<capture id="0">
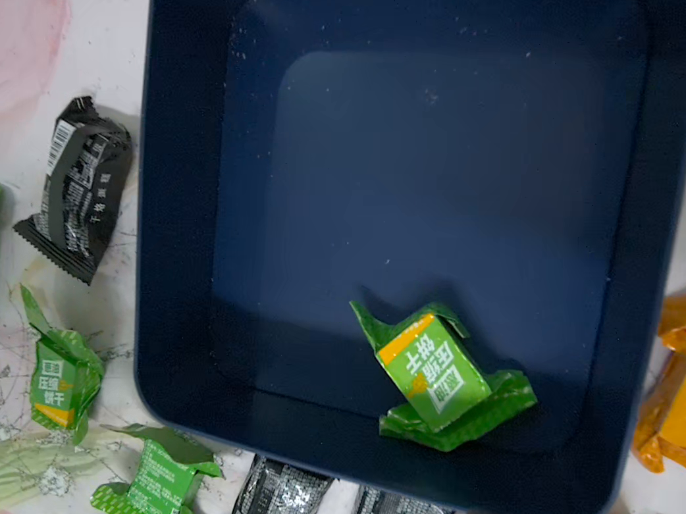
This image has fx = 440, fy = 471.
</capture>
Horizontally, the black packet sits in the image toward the left.
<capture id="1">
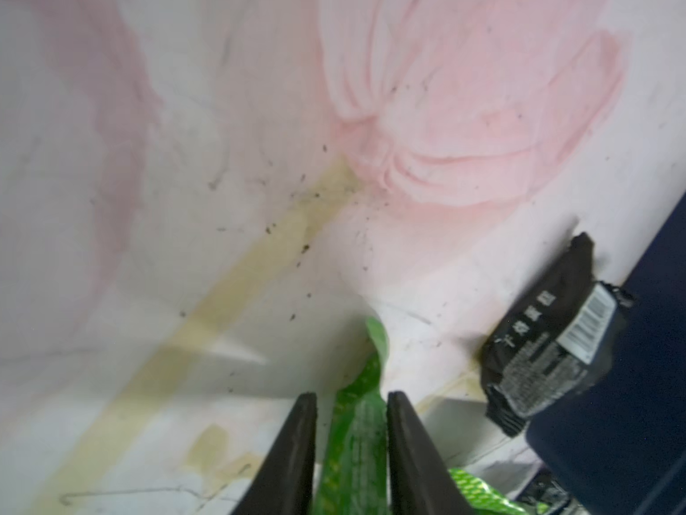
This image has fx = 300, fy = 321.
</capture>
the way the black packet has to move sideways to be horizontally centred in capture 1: left.
